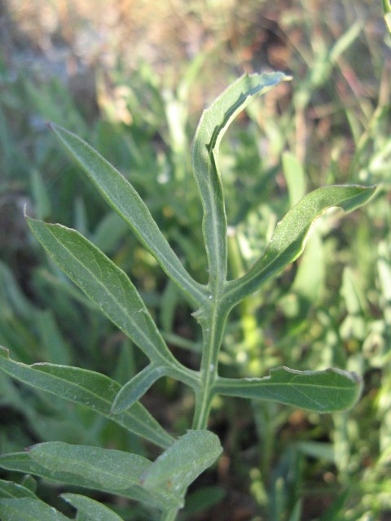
Compute the depth of the green stem at (208,363) in camera coordinates. (in inches) roughly 6.9 inches
Looking at this photo, what's the depth of the narrow leaf segment at (209,162) in inches? roughly 6.4 inches
What's the range from the camera to the surface at (221,308) in inches? roughly 6.8 inches
How far off is the surface at (52,375) from whoever took this picture in inches? roughly 6.6 inches
